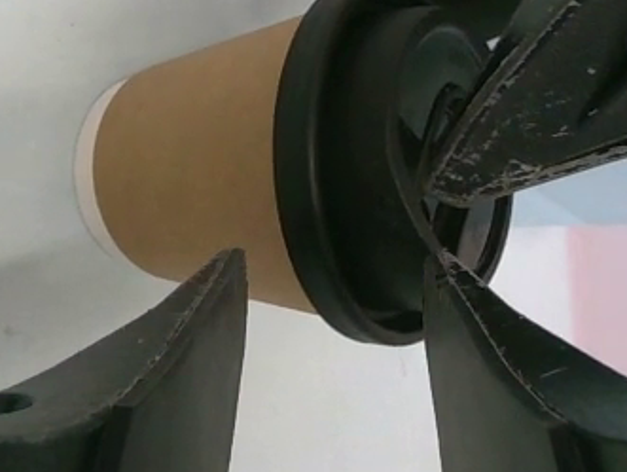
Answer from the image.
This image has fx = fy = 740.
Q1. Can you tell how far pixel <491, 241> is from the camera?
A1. ~18.6cm

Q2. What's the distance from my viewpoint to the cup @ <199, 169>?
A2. ~16.9cm

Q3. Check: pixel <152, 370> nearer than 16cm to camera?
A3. yes

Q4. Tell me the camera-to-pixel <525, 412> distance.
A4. ~7.2cm

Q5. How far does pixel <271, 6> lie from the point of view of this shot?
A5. ~28.1cm

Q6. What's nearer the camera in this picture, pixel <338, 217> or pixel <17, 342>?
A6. pixel <338, 217>

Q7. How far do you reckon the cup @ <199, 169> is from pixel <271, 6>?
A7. ~13.4cm

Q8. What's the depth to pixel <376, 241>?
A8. ~15.2cm

